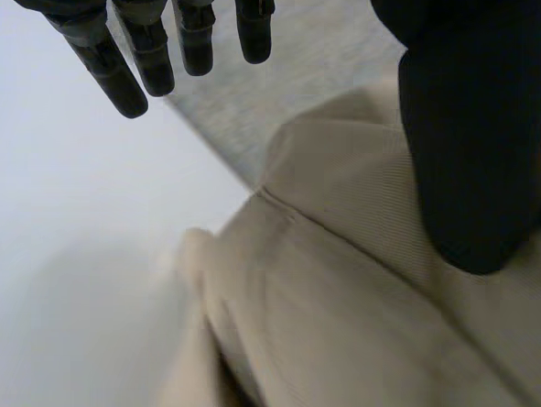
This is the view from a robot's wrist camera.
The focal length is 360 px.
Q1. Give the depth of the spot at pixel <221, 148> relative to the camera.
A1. 538 mm

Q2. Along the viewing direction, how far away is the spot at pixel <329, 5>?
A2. 467 mm

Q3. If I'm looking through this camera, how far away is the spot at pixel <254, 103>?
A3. 515 mm

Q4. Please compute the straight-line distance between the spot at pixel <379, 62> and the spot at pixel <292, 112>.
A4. 135 mm

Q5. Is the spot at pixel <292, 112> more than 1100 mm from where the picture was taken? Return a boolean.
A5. false

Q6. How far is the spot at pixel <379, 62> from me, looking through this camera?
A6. 490 mm

